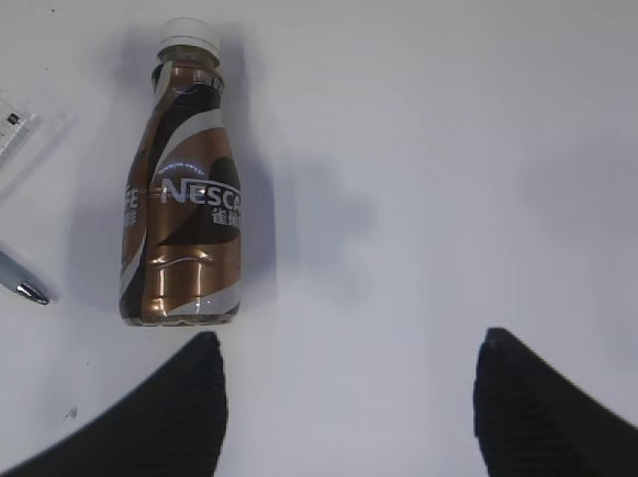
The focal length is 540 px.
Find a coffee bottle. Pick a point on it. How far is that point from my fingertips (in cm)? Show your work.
Where the fingertips would meet: at (348, 345), depth ≈ 12.1 cm
Coffee bottle: at (181, 241), depth ≈ 25.4 cm
Ahead = object depth - fingertip depth = 25.4 - 12.1 = 13.3 cm
Right of the fingertips ≈ -8.0 cm
Down from the fingertips ≈ -2.1 cm
Straight-line distance = √(ahead² + right² + down²) = √(13.3² + (-8.0)² + (-2.1)²) = 15.7 cm
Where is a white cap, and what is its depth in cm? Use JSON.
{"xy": [181, 31], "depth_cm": 29.0}
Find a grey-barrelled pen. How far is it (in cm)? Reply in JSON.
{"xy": [15, 277], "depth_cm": 29.3}
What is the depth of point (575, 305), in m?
0.333
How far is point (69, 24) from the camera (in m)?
0.321
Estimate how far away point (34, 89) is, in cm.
31.4
